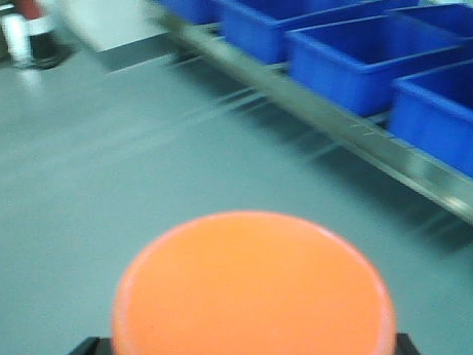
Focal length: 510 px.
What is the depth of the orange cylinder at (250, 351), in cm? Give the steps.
True size ≈ 4.9 cm
Edge pixels: (114, 351), (394, 351)
Size in pixels = 394 − 114 = 280 px
Depth = focal length × true size / size in pixels = 510 × 4.9 / 280 = 8.9 cm
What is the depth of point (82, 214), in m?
1.77
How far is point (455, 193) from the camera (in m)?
1.32
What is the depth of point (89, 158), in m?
2.02
